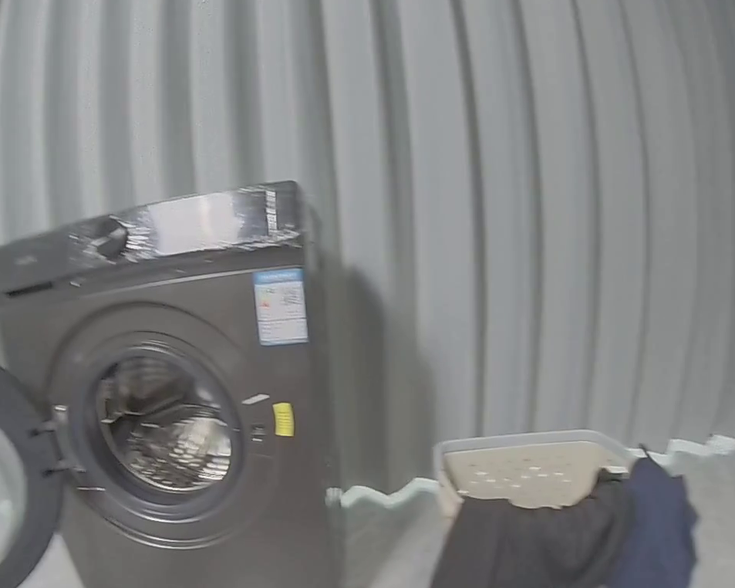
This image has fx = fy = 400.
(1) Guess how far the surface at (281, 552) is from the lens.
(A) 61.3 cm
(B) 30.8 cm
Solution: (A)
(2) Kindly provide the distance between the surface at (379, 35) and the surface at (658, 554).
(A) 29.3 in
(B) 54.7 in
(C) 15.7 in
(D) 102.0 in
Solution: (B)
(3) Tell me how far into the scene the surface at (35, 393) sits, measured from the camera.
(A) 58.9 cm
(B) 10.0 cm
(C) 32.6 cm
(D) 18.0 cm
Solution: (A)
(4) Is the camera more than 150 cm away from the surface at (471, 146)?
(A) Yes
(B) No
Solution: (B)
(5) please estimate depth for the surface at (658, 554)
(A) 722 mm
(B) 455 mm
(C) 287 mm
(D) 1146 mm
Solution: (B)
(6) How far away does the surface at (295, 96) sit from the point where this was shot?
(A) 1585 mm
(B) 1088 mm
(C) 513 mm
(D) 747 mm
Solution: (B)
